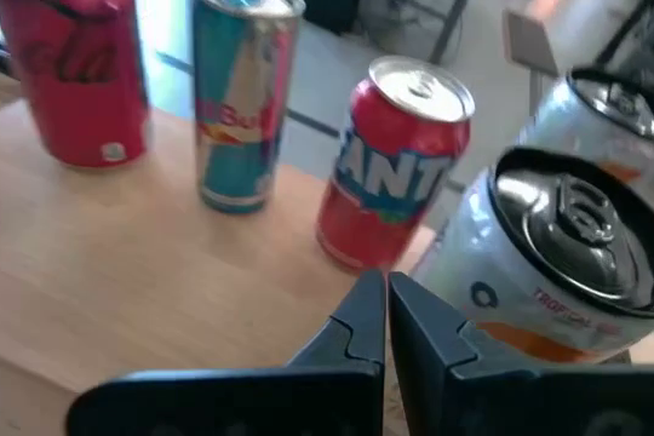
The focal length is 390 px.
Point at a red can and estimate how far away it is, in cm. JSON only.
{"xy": [407, 132], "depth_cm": 17.8}
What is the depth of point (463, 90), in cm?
20.3
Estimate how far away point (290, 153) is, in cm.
171.9
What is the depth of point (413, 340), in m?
0.076
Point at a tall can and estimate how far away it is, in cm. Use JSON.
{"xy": [244, 29], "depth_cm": 17.3}
